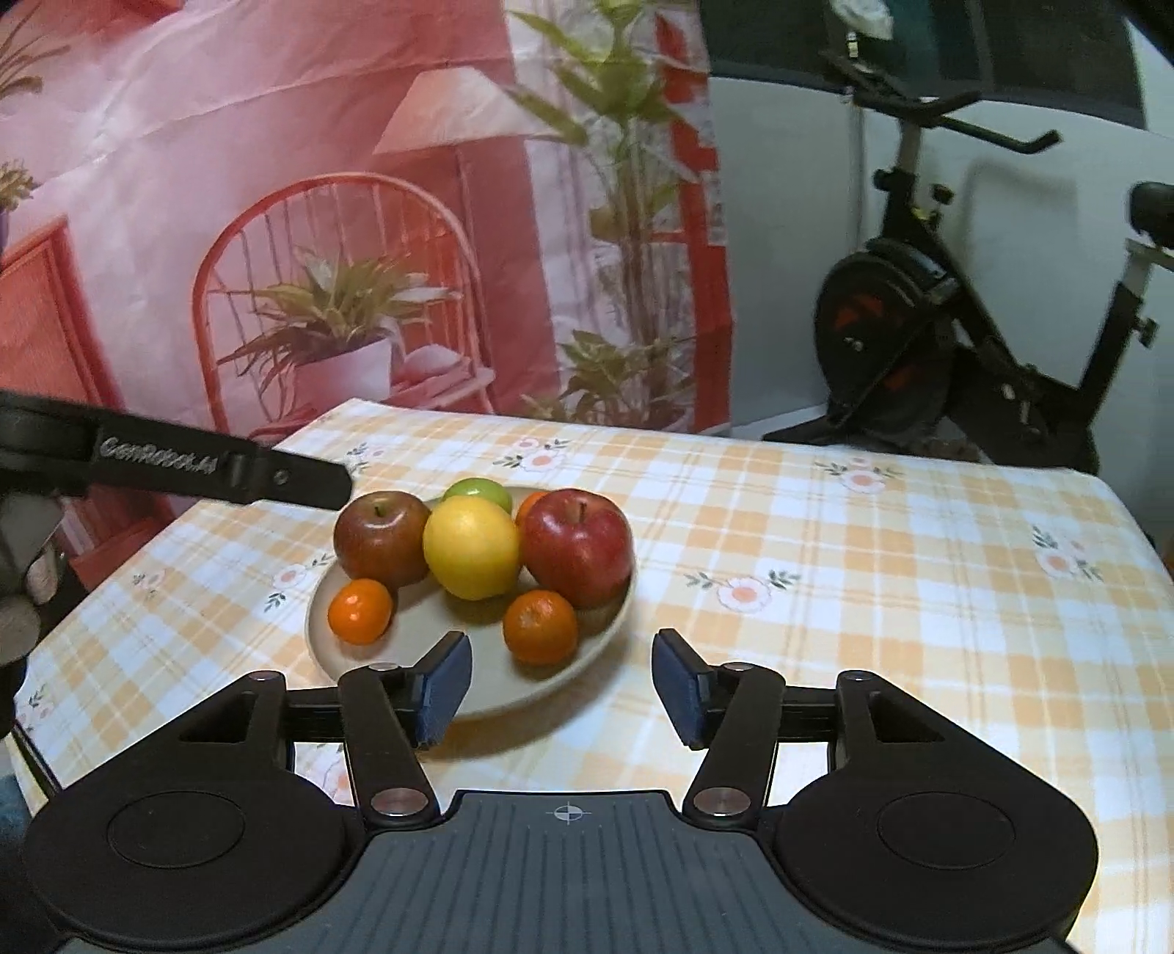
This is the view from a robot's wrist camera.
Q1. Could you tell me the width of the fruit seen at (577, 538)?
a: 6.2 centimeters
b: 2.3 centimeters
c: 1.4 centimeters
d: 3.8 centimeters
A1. a

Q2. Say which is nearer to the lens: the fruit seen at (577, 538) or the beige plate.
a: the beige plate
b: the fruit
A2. b

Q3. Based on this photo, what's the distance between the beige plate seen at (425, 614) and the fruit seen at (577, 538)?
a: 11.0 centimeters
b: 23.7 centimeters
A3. a

